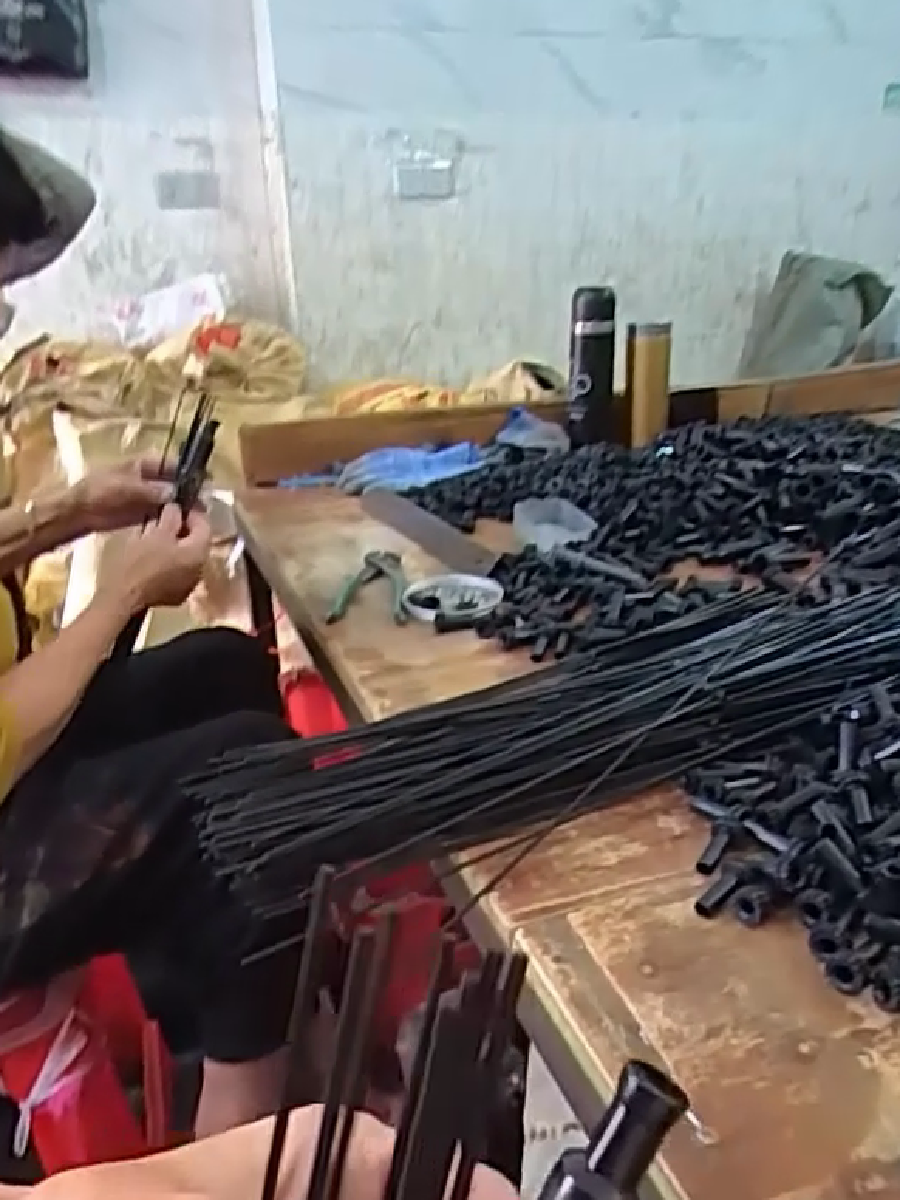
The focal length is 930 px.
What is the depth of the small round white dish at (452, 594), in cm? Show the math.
Edge pixels: (401, 599), (504, 593)
True span ≈ 9.6 cm
Apparent span = √((504 - 401)² + (599 - 593)²) = 103 px
Distance = focal length × true span / apparent span = 930 × 9.6 / 103 = 86.7 cm
